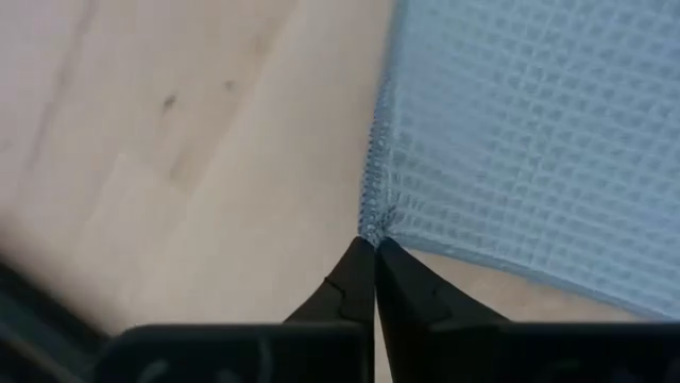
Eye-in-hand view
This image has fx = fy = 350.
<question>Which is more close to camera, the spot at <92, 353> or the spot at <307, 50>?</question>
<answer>Pretty sure it's the spot at <307, 50>.</answer>
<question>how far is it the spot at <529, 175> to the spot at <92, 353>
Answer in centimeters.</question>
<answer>Estimated: 25.5 centimeters.</answer>
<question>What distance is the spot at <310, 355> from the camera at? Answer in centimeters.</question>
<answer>Roughly 3.6 centimeters.</answer>
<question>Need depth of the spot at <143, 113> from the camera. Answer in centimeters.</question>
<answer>Depth: 17.5 centimeters.</answer>
